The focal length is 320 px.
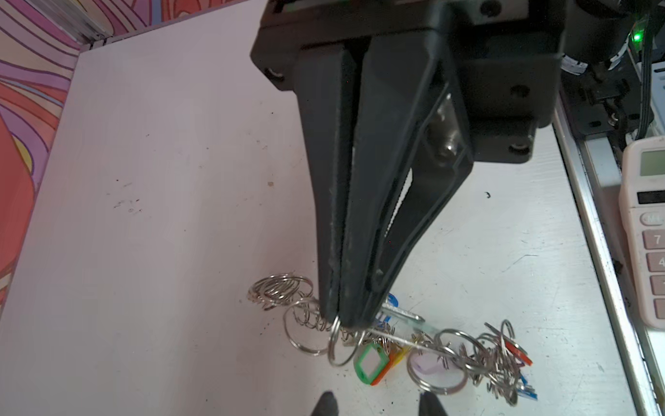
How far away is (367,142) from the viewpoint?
0.09 meters

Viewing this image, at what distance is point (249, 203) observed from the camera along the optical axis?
414 millimetres

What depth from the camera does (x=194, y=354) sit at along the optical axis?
14.39 inches

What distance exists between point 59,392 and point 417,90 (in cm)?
52.0

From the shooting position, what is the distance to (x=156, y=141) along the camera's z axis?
512 millimetres

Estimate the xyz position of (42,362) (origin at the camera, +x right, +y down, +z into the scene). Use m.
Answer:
(-0.347, 0.178, 0.437)

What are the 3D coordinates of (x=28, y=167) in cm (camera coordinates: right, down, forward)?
(-47.2, -5.6, 59.0)

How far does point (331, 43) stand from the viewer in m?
0.11

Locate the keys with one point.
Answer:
(501, 365)

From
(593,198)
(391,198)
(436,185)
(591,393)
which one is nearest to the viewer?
(391,198)

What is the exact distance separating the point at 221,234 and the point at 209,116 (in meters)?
0.17

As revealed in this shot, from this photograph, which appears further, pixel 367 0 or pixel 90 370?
pixel 90 370

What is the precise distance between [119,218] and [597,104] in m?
0.59

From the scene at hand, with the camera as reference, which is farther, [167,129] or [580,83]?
[167,129]

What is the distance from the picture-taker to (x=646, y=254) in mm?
226

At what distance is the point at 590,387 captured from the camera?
0.23m

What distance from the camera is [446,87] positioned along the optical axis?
93 millimetres

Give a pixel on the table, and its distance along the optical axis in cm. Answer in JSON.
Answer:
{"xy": [138, 170], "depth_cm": 50.3}

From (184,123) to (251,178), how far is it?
0.505 ft
